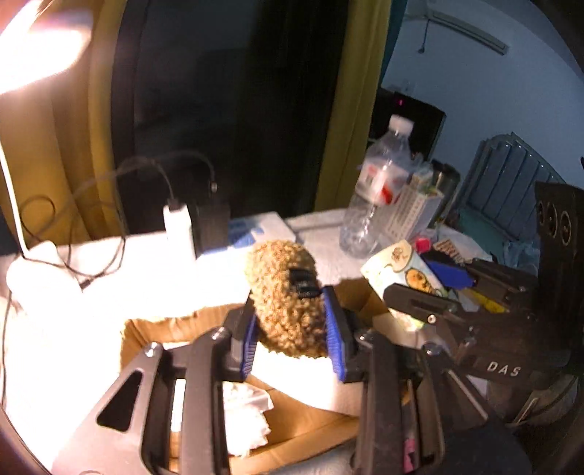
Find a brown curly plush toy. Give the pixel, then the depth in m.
x=287, y=300, 0.09 m
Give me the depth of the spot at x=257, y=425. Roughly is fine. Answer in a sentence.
The spot at x=257, y=425 sits 0.12 m from the camera.
